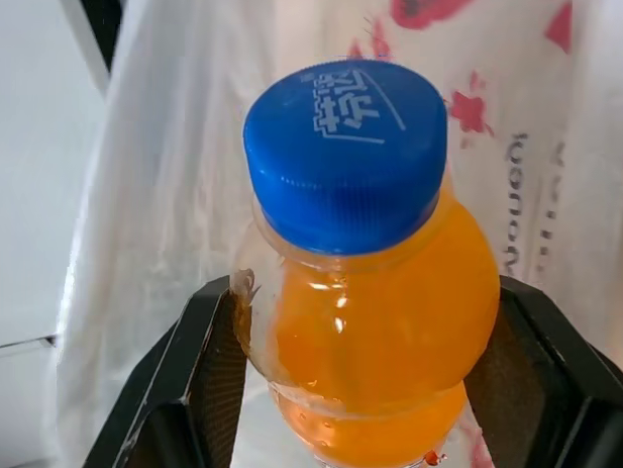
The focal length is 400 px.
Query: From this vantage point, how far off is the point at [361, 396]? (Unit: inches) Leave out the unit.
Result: 2.7
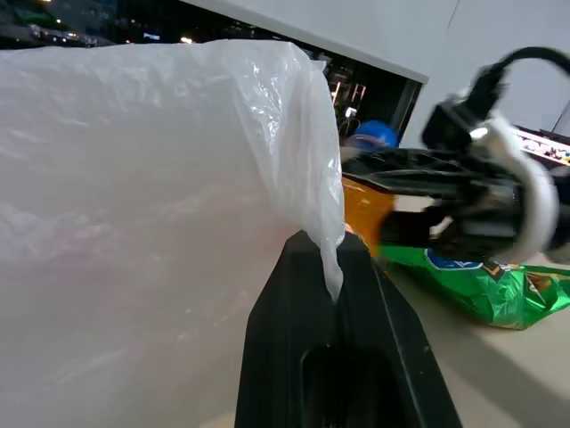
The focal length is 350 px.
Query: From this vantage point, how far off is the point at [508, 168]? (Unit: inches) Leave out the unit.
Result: 7.7
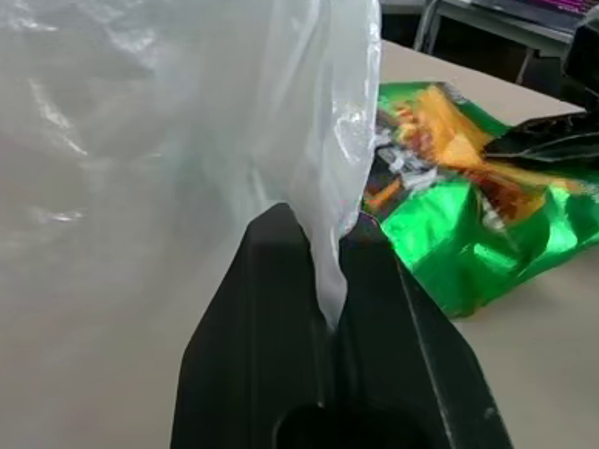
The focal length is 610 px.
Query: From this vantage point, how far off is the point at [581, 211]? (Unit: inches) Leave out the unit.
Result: 10.7
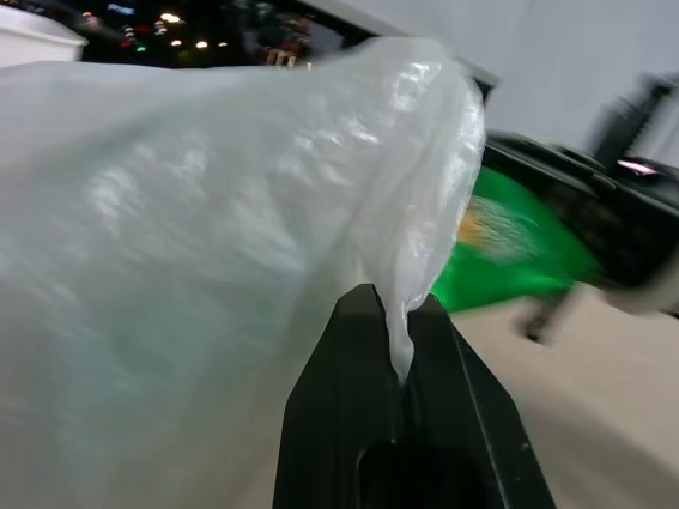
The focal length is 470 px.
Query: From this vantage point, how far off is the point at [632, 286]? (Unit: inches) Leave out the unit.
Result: 6.9
